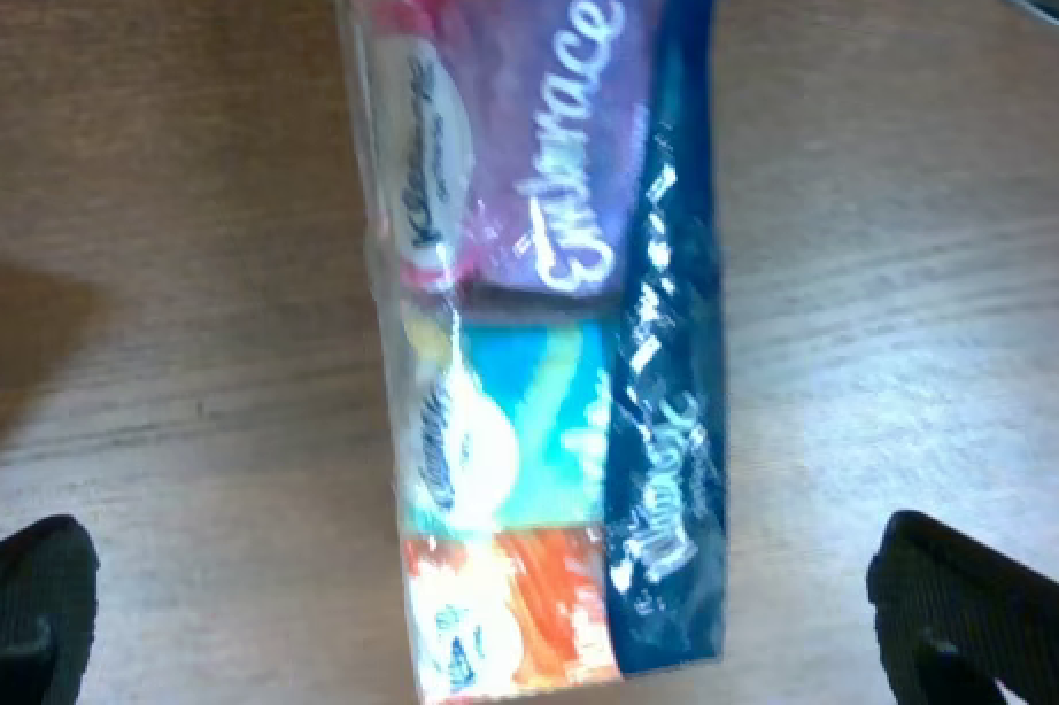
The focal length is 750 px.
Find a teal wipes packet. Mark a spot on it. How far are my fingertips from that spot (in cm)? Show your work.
Where the fingertips would meet: at (504, 557), depth ≈ 9.5 cm
Teal wipes packet: at (513, 407), depth ≈ 13.1 cm
Ahead = object depth - fingertip depth = 13.1 - 9.5 = 3.6 cm
Right of the fingertips ≈ 0.1 cm
Down from the fingertips ≈ -1.4 cm
Total distance = sqrt(ahead^2 + right^2 + down^2) = sqrt(3.6^2 + 0.1^2 + (-1.4)^2) = 3.9 cm
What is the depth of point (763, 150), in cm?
18.4
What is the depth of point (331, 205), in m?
0.177
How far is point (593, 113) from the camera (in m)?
0.109
